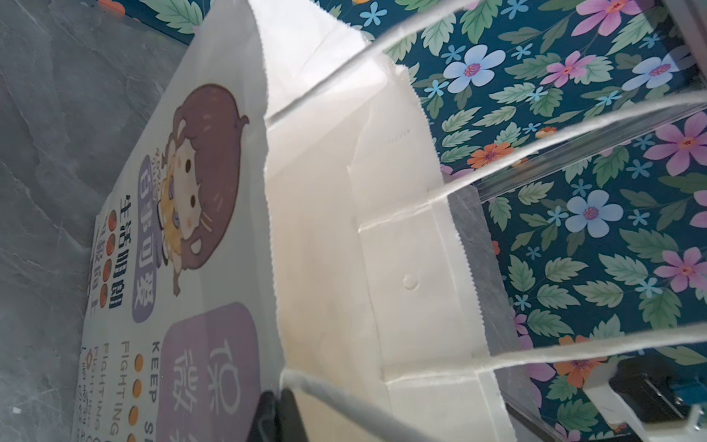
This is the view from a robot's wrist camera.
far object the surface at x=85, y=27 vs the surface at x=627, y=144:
the surface at x=627, y=144
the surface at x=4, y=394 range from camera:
211 millimeters
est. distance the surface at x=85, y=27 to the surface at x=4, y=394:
357 millimeters
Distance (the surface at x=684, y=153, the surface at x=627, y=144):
78 millimeters
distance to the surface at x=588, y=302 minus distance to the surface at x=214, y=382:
673 millimeters
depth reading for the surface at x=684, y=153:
729 millimeters
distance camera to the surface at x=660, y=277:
722 millimeters
